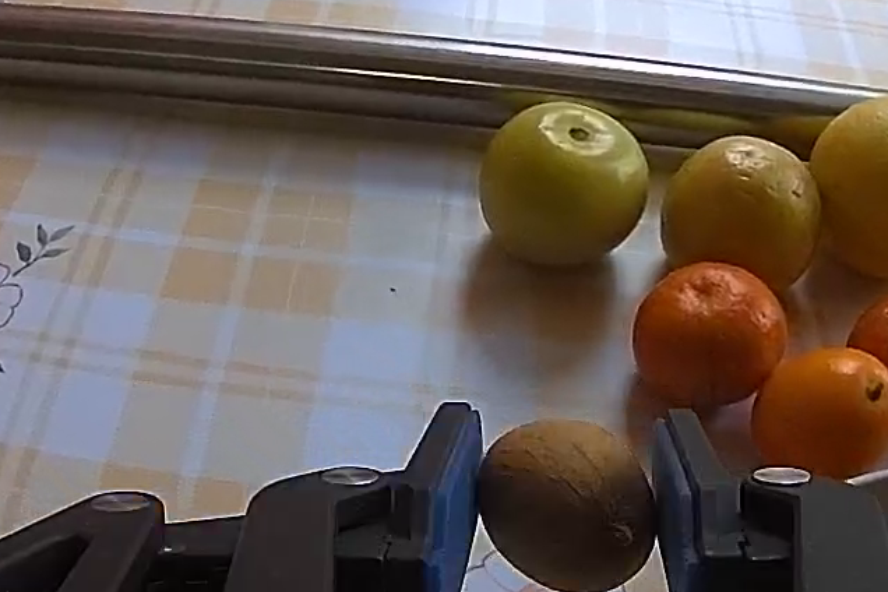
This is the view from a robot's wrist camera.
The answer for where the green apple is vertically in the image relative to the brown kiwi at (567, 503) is up.
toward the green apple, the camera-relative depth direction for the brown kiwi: farther
